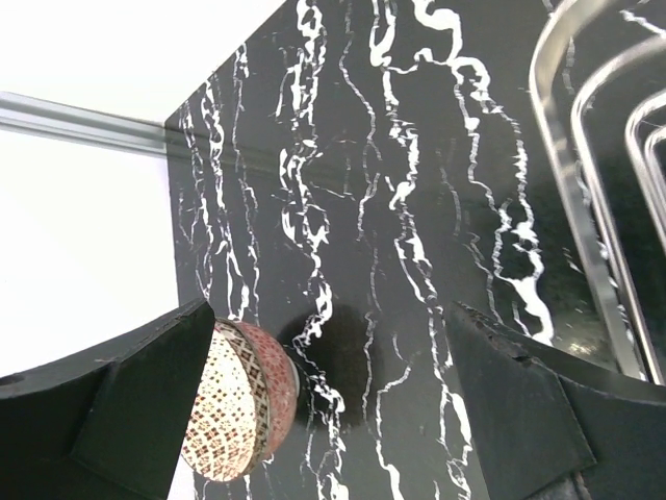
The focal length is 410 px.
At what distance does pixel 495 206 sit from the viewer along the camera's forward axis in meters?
0.22

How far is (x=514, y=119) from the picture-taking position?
21.3 cm

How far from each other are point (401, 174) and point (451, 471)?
0.18m

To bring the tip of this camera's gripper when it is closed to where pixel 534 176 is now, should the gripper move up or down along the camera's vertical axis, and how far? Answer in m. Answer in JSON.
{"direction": "up", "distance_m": 0.059}

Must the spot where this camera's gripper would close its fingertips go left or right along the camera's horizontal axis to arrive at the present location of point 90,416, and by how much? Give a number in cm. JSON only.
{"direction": "left", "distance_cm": 4.3}

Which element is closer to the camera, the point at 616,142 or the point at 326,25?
the point at 616,142

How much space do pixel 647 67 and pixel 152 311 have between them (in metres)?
0.49

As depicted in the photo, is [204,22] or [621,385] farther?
[204,22]

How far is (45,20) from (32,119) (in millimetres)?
126

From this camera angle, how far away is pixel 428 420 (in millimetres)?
247

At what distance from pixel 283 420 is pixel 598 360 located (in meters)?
0.20

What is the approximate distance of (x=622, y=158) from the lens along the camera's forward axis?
0.18 metres

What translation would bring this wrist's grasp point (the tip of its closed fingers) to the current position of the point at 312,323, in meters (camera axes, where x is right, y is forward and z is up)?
(-0.015, 0.170, -0.035)

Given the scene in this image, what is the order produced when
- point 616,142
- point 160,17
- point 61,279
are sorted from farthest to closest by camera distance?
1. point 61,279
2. point 160,17
3. point 616,142

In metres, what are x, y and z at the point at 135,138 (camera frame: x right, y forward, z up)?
(-0.244, 0.495, 0.142)

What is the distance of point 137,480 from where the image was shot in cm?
9.3

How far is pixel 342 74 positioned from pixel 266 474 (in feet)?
1.12

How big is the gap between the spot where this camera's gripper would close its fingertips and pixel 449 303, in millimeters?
114

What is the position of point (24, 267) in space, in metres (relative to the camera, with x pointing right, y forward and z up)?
(-0.310, 0.401, -0.013)

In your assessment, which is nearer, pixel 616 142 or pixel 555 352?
pixel 555 352

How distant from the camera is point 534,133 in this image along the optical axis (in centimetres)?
20.7

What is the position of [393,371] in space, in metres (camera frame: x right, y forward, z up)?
(0.039, 0.265, -0.077)

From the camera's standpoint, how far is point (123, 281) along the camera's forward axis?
46.1 centimetres

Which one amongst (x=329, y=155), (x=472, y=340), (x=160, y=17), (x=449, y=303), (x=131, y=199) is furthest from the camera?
(x=131, y=199)

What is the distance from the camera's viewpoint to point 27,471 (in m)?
0.06

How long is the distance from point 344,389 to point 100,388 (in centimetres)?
23.6

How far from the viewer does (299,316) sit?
331 millimetres
